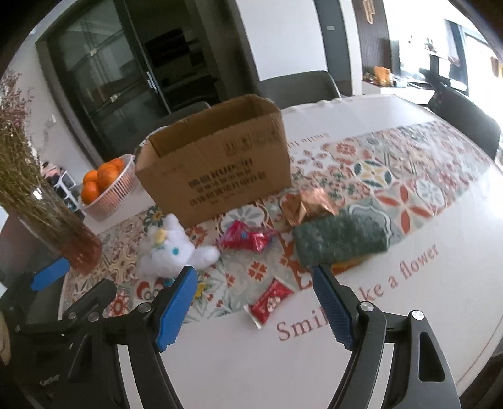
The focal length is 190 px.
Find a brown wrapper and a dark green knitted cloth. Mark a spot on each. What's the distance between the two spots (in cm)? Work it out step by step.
Brown wrapper: at (310, 203), depth ≈ 27.8 cm
Dark green knitted cloth: at (343, 238), depth ≈ 24.1 cm
Gap across the image ≈ 6.1 cm
Depth gap = 27.8 - 24.1 = 3.7 cm
Total distance = √(gap across the image² + depth gap²) = √(6.1² + 3.7²) = 7.1 cm
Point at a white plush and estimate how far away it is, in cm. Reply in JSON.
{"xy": [166, 249], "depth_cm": 25.9}
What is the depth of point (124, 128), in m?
1.242
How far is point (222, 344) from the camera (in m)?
0.210
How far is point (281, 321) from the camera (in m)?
0.215
